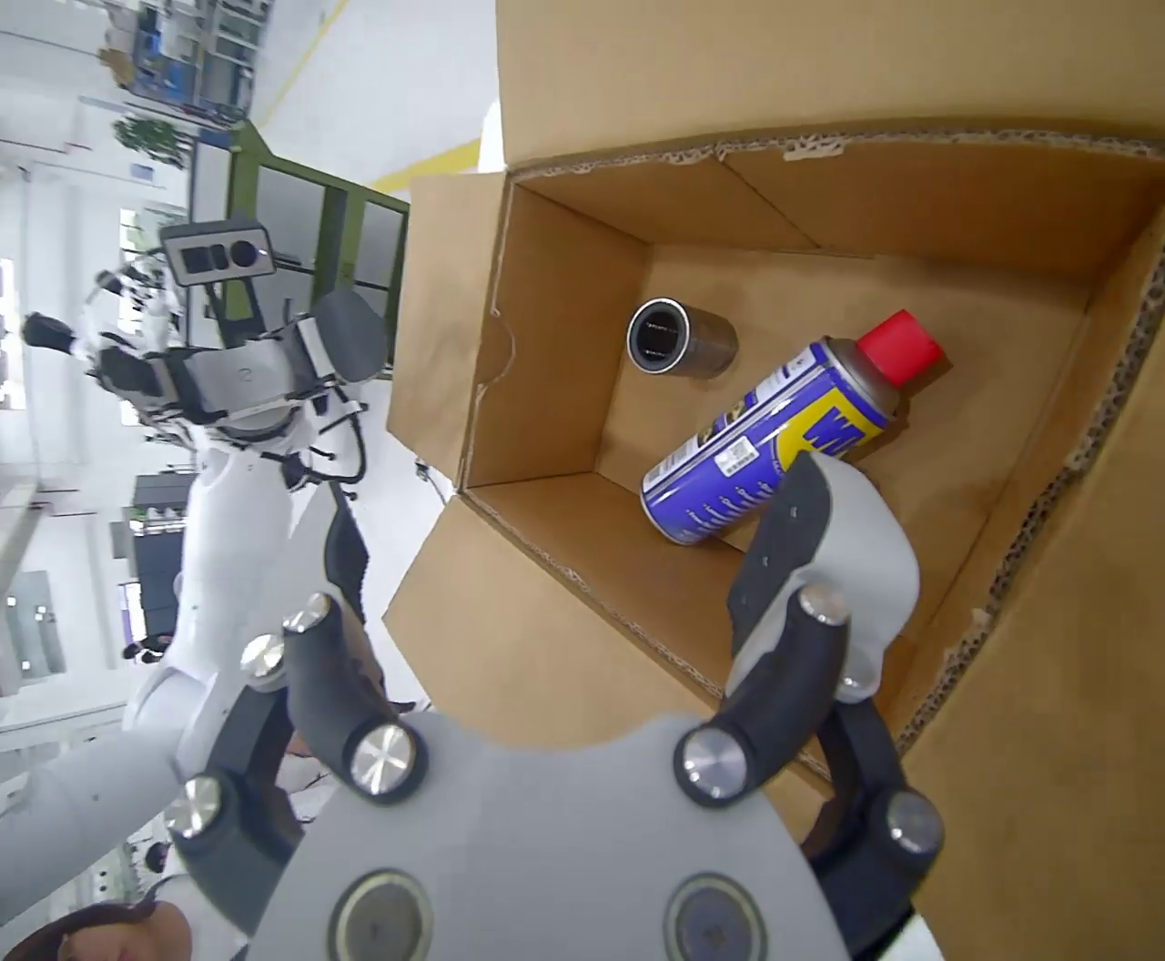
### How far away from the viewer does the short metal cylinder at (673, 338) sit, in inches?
12.2 inches.

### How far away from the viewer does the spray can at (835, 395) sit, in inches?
8.9 inches.

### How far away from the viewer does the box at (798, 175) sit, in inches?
7.0 inches.

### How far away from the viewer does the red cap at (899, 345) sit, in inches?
8.5 inches.

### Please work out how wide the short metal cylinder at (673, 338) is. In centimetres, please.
4.6 centimetres.

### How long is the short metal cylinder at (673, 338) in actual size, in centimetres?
8.4 centimetres.

